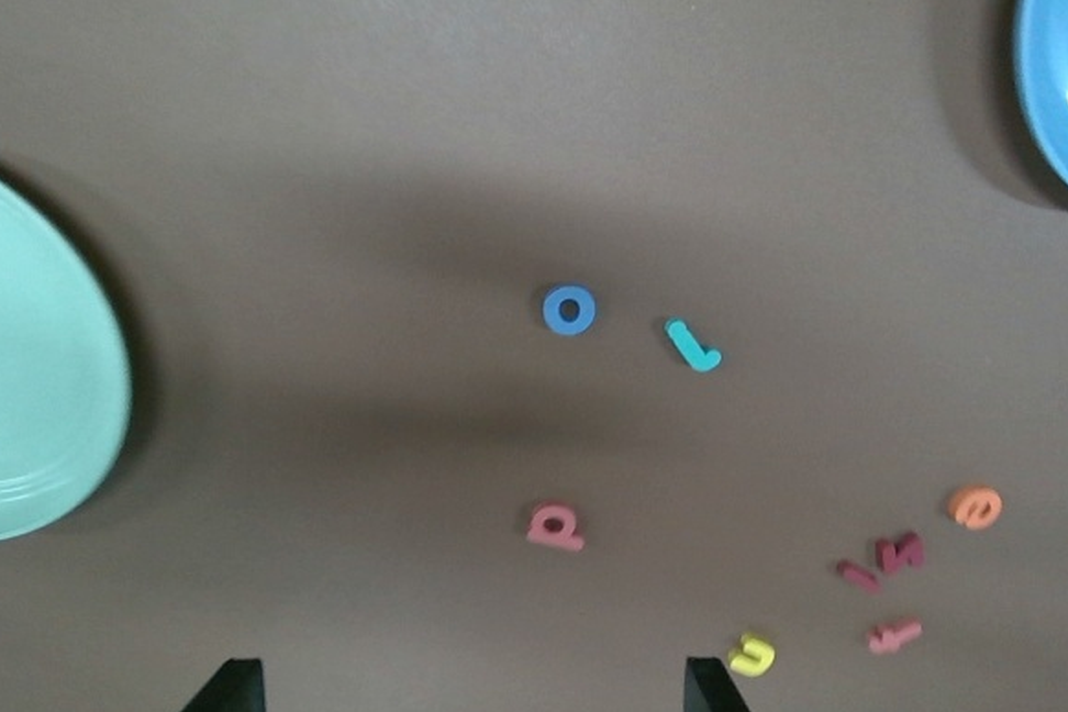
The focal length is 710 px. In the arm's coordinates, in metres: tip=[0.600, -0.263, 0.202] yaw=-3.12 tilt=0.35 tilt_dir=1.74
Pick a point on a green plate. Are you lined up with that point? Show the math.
Green plate: at (4, 351)
Where the gripper would land: (476, 352)
Error right in the picture ≈ -0.223 m
Error up in the picture ≈ 0.012 m
Picture right, in the arm's axes = (cos(yaw), sin(yaw)) = (cos(-3.12), sin(-3.12)) = (-1.000, -0.022)
Picture up, in the arm's axes = (-sin(yaw), cos(yaw)) = (0.022, -1.000)
Move = error right * picture right + error up * picture up = -0.223 * (-1.000, -0.022) + 0.012 * (0.022, -1.000) = (0.223, -0.007) m
Target = tip + move = (0.600, -0.263) + (0.223, -0.007) = (0.823, -0.270) m
Distance to move = sqrt(0.223^2 + (-0.007)^2) = 0.223 m
Lined up (within 0.02 m)? 0.223 >= 0.02, so no
